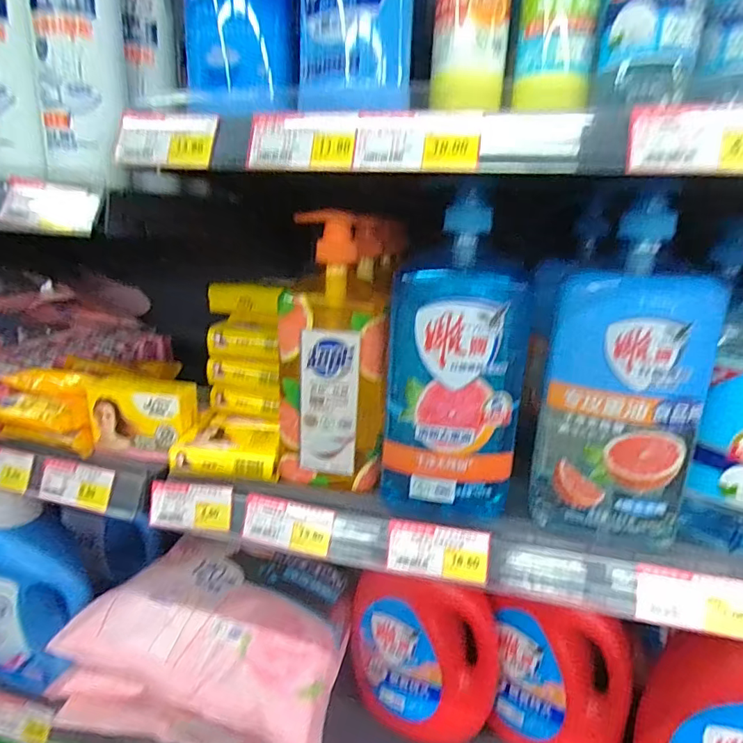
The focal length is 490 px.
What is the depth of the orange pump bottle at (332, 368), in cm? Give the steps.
Endpoints: (332, 209), (332, 487)
Real size ≈ 24.1 cm
Size in the image = 487 - 209 = 278 px
Distance = focal length · real size / size in the image = 490 · 24.1 / 278 = 42.5 cm
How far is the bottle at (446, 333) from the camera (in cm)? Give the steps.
Endpoints: (467, 187), (448, 521)
Real size ≈ 26.9 cm
Size in the image = √((467 - 448)² + (521 - 187)²) = 335 px
Distance = focal length · real size / size in the image = 490 · 26.9 / 335 = 39.3 cm
